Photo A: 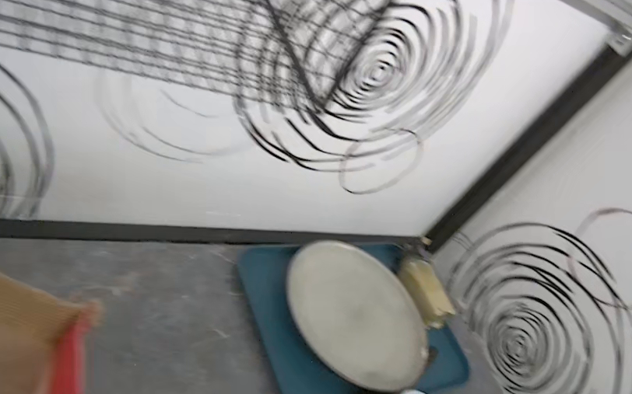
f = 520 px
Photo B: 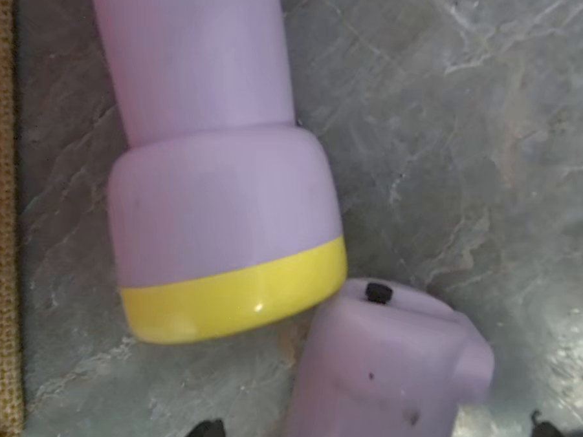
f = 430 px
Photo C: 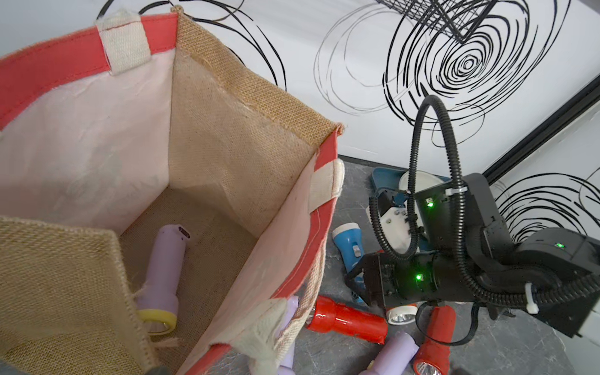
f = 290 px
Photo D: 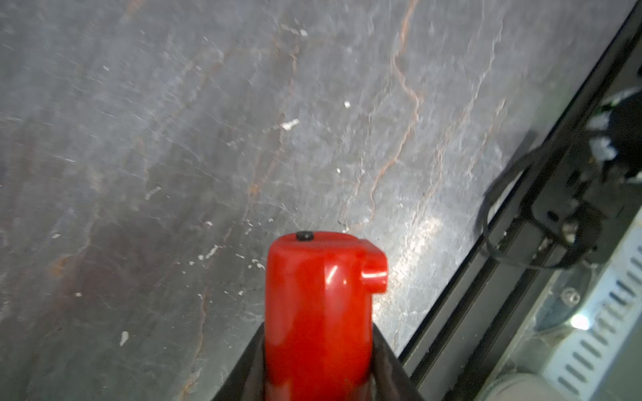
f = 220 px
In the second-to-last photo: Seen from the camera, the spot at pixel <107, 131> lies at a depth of 0.271 m.
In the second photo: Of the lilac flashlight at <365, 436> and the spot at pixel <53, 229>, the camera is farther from the spot at pixel <53, 229>.
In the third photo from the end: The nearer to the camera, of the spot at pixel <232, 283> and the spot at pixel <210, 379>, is the spot at pixel <232, 283>.
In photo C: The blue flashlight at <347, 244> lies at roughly 0.477 m from the camera.
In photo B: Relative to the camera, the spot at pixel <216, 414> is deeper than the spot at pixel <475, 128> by 0.038 m.
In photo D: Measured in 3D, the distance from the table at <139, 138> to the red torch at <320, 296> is 0.230 m.
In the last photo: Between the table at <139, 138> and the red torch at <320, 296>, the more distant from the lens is the table.
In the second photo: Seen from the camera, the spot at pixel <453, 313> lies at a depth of 0.102 m.
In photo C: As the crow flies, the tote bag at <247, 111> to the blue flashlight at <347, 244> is 0.281 m.
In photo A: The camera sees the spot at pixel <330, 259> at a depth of 0.686 m.
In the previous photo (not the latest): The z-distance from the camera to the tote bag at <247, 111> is 0.287 m.
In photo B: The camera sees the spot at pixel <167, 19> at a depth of 0.081 m.
